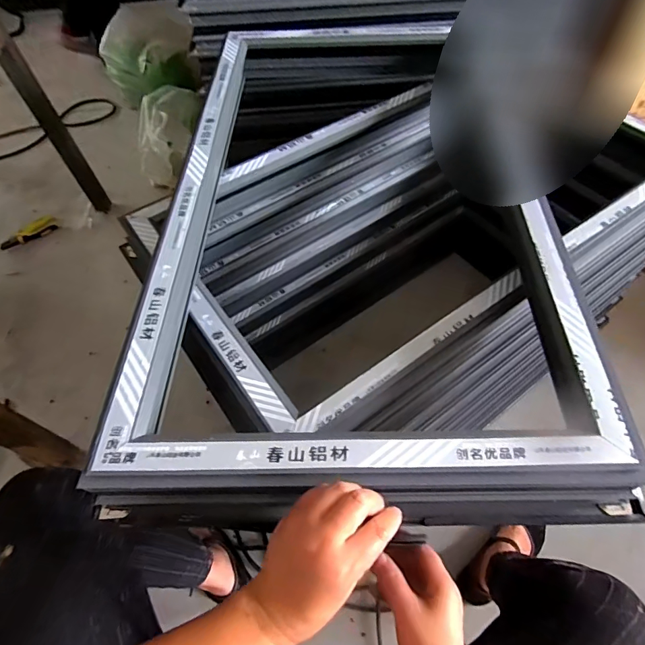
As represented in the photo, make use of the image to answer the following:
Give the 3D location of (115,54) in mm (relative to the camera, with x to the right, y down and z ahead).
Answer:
(-770, -999, 1670)

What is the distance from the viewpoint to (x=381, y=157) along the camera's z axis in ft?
2.942

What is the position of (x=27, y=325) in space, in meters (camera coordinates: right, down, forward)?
(-0.858, 0.014, 1.276)

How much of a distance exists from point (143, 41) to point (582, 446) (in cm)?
197.7

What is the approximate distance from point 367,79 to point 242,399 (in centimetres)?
81.0

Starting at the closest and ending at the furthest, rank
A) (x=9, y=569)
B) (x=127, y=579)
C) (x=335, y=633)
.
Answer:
(x=9, y=569)
(x=127, y=579)
(x=335, y=633)

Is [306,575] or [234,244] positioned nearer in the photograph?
[306,575]

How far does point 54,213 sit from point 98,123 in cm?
53.2

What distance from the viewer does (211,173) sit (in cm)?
61.5

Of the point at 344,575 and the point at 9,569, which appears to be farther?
the point at 9,569

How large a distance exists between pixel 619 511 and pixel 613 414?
10.8 cm

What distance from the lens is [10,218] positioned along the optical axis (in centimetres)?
149.5

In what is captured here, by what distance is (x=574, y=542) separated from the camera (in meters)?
0.794

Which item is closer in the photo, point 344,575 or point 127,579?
point 344,575

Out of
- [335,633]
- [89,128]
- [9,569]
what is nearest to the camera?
[9,569]

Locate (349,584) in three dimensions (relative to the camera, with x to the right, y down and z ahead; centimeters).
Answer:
(2.0, 19.1, 29.4)

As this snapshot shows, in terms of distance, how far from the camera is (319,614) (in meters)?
0.294

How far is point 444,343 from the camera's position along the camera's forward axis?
1.684 feet

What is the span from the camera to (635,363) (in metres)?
1.084

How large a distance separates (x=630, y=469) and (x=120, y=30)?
81.20 inches

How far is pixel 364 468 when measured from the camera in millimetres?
352

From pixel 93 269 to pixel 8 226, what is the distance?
35.1 centimetres

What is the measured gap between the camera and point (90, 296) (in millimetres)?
1344
